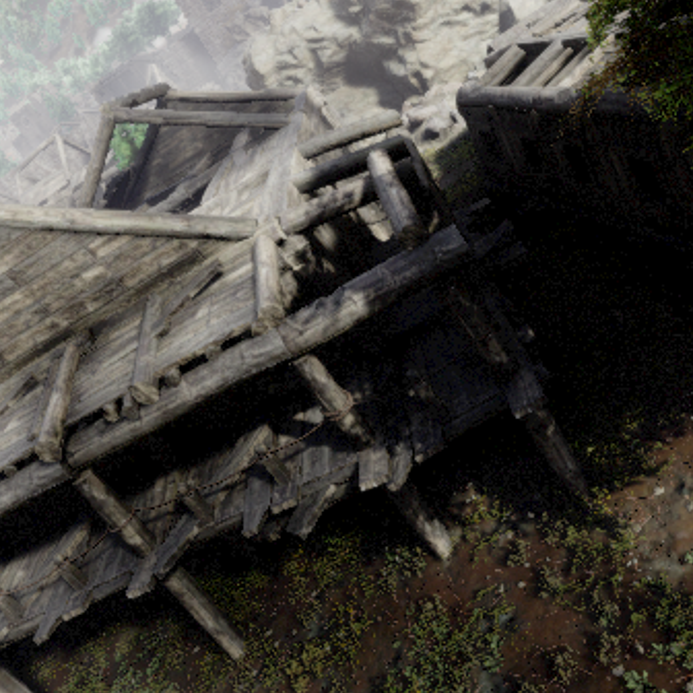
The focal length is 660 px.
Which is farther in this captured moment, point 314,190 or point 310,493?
point 314,190

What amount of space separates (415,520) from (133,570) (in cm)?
478

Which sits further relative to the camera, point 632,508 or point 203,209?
point 203,209

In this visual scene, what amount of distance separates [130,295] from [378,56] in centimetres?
2263

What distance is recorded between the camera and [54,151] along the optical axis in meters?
69.3

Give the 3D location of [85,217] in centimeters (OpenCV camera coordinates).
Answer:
(-443, -220, 1092)

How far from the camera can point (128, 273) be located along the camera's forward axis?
11458 millimetres

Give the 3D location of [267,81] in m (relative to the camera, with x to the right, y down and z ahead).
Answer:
(-4.08, -13.38, 32.71)

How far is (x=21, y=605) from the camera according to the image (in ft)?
39.3

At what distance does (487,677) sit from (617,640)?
185 centimetres

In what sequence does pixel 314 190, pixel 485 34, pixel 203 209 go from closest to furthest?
pixel 314 190 → pixel 203 209 → pixel 485 34

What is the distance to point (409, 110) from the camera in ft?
90.4

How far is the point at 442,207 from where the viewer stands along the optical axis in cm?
1326

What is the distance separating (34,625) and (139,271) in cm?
661

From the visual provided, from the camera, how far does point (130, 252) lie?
1126 centimetres

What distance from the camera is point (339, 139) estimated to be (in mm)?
14755

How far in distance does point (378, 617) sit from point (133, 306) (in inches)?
269

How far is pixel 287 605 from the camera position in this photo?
12.5m

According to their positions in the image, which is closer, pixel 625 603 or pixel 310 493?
pixel 625 603

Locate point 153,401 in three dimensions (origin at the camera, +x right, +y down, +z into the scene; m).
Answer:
(-2.98, 0.82, 10.00)

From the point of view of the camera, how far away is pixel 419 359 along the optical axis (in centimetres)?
1151

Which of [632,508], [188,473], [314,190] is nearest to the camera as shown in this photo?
[632,508]

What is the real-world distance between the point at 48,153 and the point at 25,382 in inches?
2639
